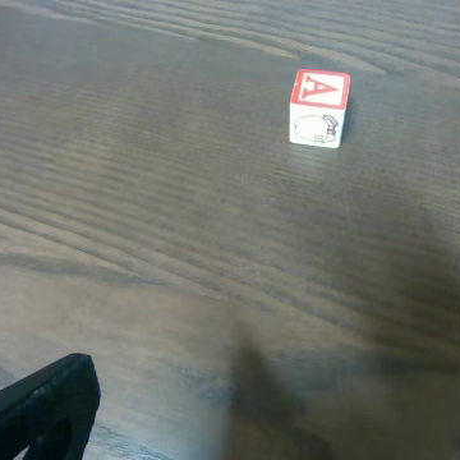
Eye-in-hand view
> Gripper needs to face the block at (320, 97). What's the shift across and up/down (cm)?
right 2.0 cm, then up 3.8 cm
> how far do I still have to push forward to be even with the block at (320, 97)
Report lengths in cm.
16.4 cm
